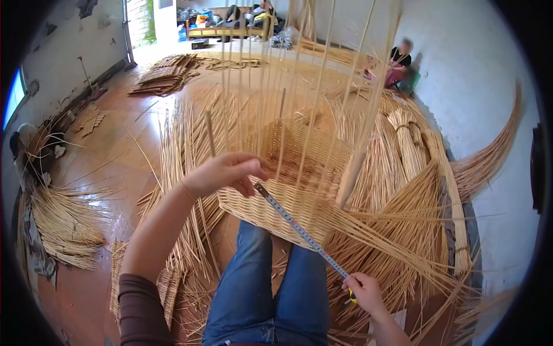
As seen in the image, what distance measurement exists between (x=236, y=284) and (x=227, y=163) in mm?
354

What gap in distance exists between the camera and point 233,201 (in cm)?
60.5

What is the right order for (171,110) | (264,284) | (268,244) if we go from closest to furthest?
1. (264,284)
2. (268,244)
3. (171,110)

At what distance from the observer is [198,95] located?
62.87 inches

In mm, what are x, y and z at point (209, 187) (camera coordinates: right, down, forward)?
(-103, 30, 273)

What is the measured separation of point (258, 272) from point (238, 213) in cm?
23.2

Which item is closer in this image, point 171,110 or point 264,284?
point 264,284

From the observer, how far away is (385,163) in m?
1.263

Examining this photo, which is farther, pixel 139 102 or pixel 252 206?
pixel 139 102

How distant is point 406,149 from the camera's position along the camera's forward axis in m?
1.410

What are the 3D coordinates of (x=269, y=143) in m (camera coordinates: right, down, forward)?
(-0.022, -0.136, 0.948)

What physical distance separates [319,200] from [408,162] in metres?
1.464

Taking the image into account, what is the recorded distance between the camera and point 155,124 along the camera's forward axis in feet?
4.293

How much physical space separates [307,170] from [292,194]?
43.4 centimetres

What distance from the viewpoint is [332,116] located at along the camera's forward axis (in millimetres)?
1595

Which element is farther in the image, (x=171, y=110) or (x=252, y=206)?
(x=171, y=110)

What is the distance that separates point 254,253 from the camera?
0.493 metres

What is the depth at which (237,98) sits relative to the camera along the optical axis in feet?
5.370

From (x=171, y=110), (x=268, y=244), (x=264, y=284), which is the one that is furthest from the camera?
(x=171, y=110)

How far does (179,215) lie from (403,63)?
4091 millimetres

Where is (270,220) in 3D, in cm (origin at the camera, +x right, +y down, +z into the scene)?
(-0.9, 16.6, 55.6)

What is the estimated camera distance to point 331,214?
42.7 cm

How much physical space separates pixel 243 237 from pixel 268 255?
0.105 meters
